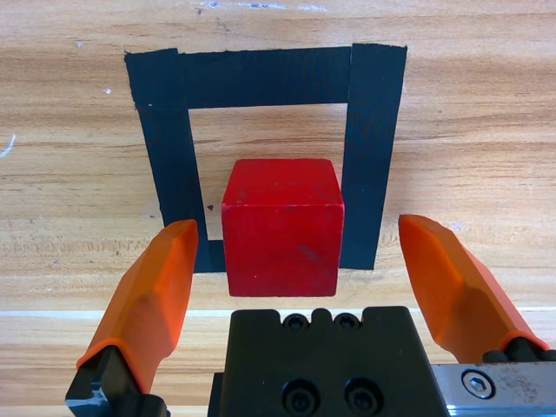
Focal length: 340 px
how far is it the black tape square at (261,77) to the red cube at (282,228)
About 59 millimetres.
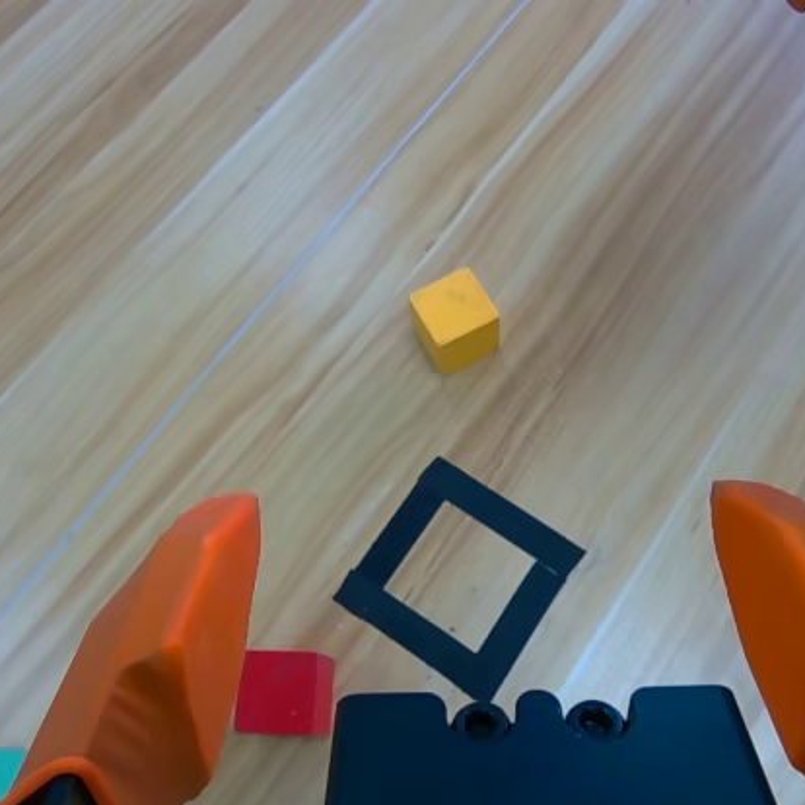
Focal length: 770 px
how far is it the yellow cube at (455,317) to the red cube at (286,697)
About 225 millimetres.
